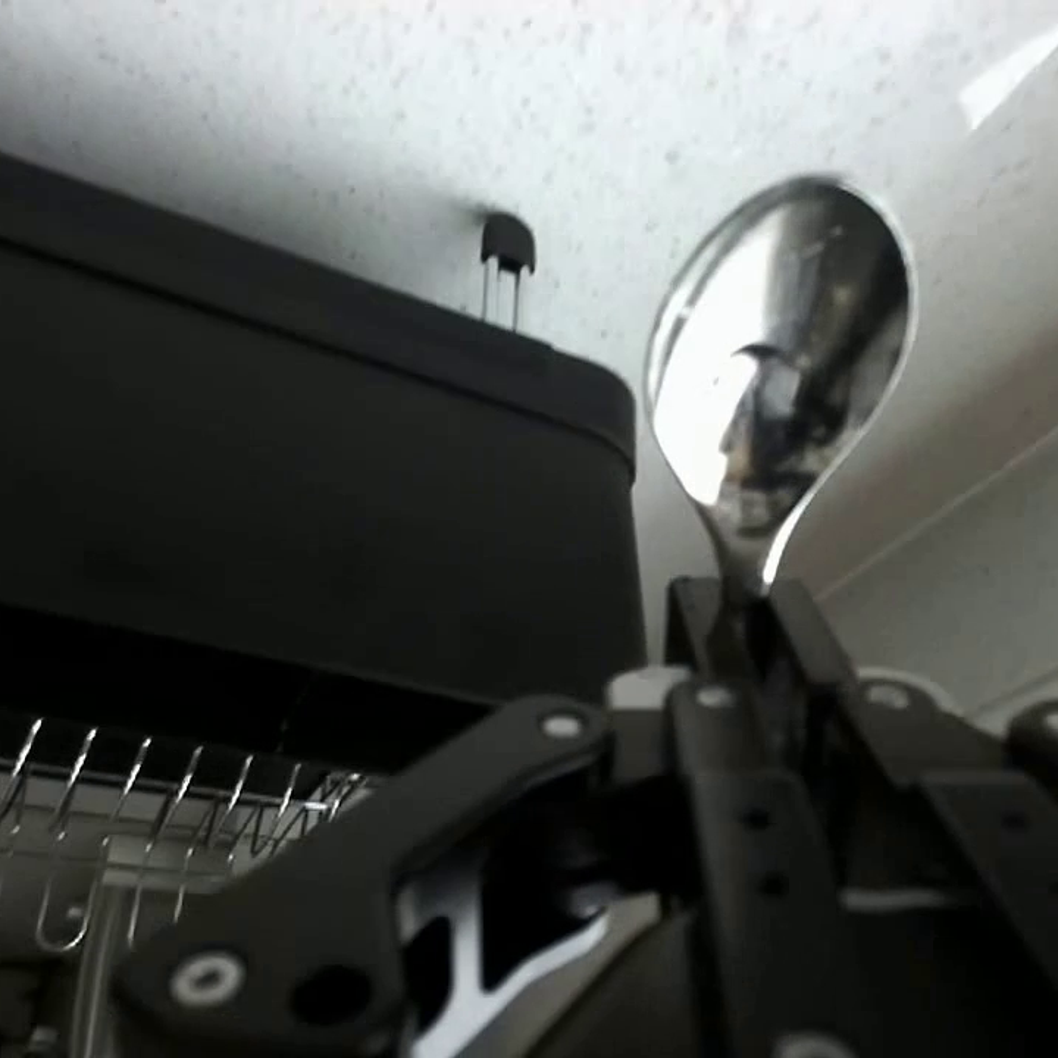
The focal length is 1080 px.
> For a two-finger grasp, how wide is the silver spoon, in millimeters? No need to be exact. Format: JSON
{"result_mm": 37}
